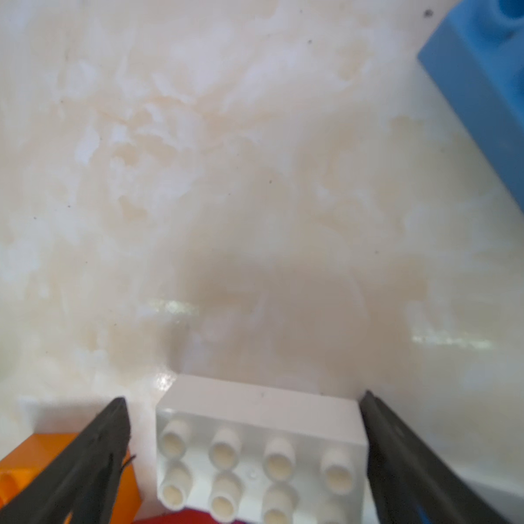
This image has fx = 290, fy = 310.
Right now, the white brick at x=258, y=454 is 1 cm from the gripper tips.
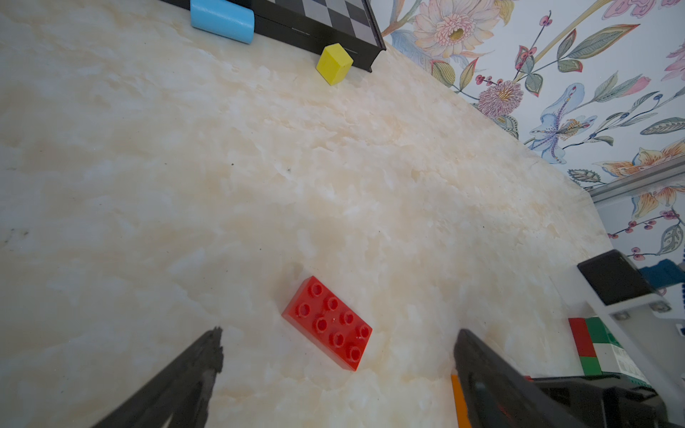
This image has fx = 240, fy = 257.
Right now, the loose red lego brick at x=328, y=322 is 9 cm from the gripper tips.
